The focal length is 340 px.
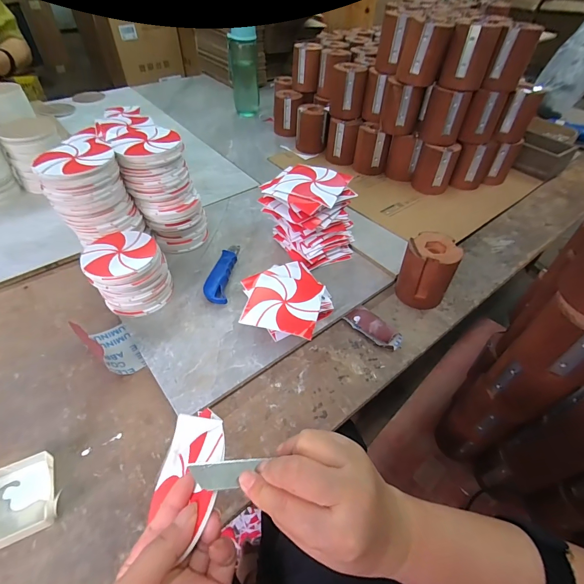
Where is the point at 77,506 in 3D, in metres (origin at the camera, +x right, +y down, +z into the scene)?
(-0.228, 0.228, 0.360)

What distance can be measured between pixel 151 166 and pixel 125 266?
15.6cm

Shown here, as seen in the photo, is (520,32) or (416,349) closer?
(416,349)

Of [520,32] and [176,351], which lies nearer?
[176,351]

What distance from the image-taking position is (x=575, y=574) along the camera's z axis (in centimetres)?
22.6

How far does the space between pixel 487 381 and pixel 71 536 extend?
533 millimetres

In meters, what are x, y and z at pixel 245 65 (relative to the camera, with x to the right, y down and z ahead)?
(-0.130, -0.637, 0.955)

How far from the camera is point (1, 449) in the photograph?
1.295 ft

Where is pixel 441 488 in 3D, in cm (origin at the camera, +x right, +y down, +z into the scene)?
(25.2, 33.2, 57.4)

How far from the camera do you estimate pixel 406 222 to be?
69.7cm

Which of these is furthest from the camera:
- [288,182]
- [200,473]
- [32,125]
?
[32,125]

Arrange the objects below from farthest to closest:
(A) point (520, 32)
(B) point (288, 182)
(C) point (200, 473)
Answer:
(A) point (520, 32), (B) point (288, 182), (C) point (200, 473)

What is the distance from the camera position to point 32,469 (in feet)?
1.255

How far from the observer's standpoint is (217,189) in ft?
2.508

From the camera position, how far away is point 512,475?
51.2cm

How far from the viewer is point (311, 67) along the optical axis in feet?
2.932

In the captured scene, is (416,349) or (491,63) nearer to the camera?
(416,349)

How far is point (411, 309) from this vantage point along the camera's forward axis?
1.805 ft

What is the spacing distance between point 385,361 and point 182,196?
0.410 metres

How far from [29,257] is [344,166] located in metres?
0.698

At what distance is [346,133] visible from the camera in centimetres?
80.5

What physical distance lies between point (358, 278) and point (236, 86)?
75.6 cm

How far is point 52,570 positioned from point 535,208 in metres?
1.017
